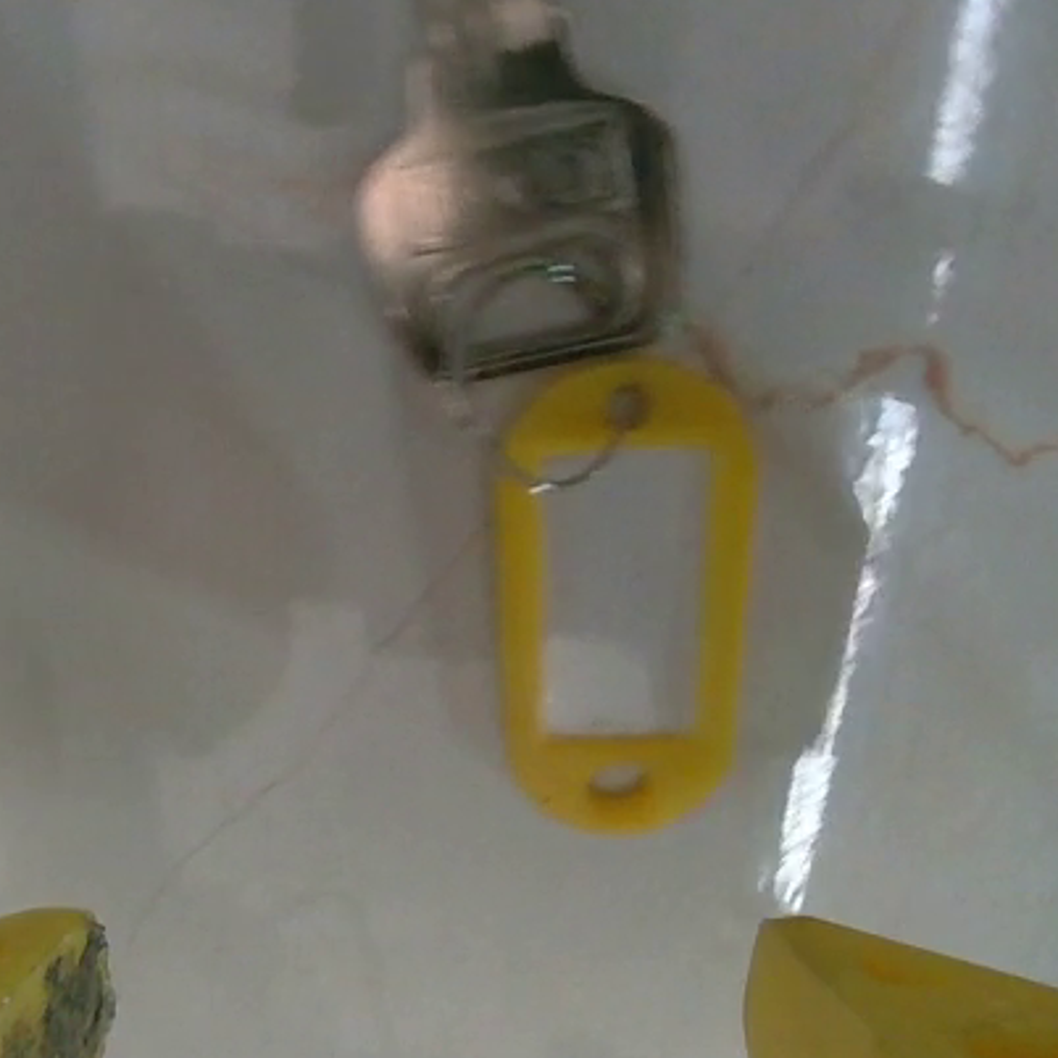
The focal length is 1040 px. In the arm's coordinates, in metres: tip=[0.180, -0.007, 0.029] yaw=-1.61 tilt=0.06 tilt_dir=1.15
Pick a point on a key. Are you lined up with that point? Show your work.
Key: pixel (522, 175)
Where the gripper would land: (439, 834)
Gap right in the picture ≈ 0.005 m
Gap up in the picture ≈ 0.066 m
Picture right, in the arm's axes = (cos(yaw), sin(yaw)) = (cos(-1.61), sin(-1.61)) = (-0.039, -0.999)
Picture up, in the arm's axes = (-sin(yaw), cos(yaw)) = (0.999, -0.039)
Move = gap right × picture right + gap up × picture up = 0.005 × (-0.039, -0.999) + 0.066 × (0.999, -0.039) = (0.066, -0.008) m
New position = tip + move = (0.180, -0.007) + (0.066, -0.008) = (0.246, -0.015) m
Length of the move = √(0.066² + (-0.008)²) = 0.066 m
Lined up (within 0.02 m)? 0.066 ≥ 0.02, so no
